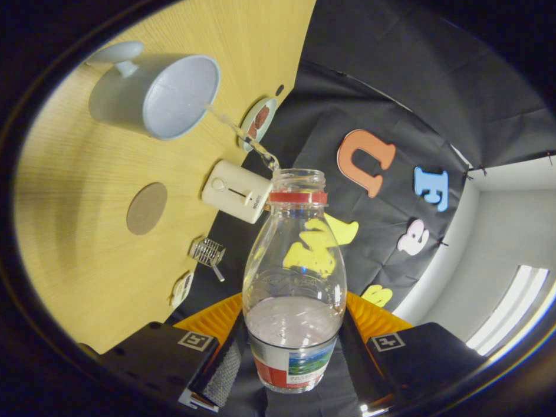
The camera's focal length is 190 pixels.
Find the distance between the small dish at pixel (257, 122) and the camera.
0.531 meters
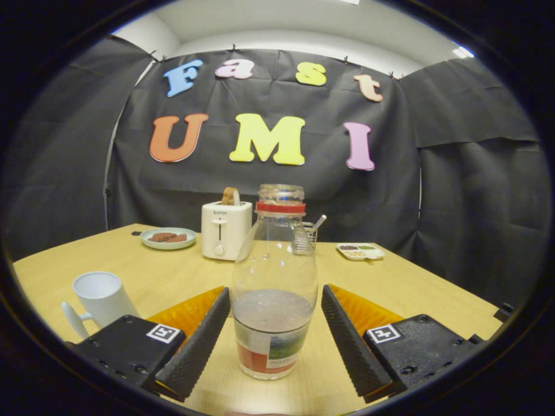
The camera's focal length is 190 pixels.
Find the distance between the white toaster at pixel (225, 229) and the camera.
0.457 meters
